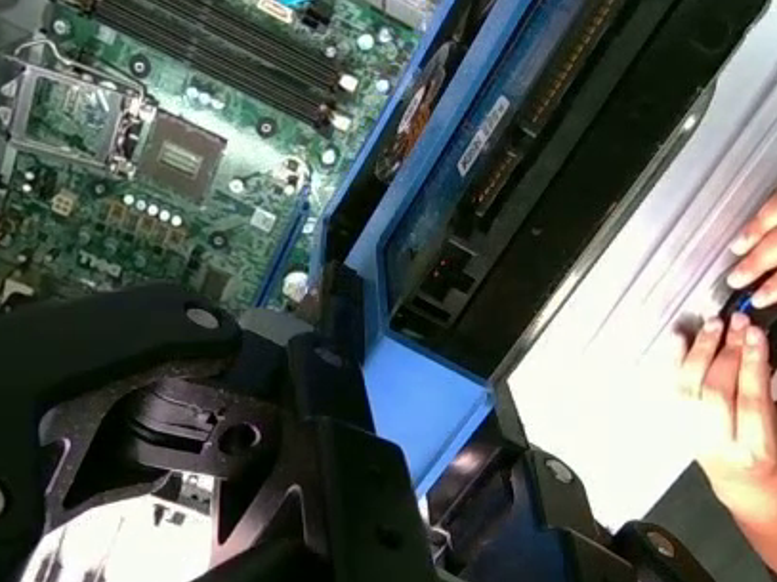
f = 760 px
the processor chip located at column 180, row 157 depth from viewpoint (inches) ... 17.1
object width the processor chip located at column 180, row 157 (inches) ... 1.6
